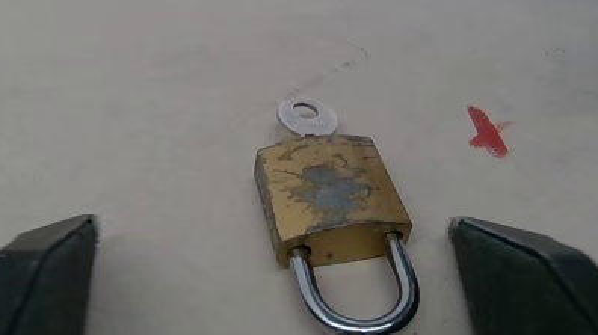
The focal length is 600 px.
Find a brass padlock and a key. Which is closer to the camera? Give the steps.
Brass padlock: pixel (331, 198), depth: about 10.0 cm
Key: pixel (307, 118), depth: about 12.3 cm
Depths: 10.0 < 12.3
Closer: brass padlock
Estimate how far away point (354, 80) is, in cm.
13.3
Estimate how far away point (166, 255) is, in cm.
10.3
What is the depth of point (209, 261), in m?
0.102
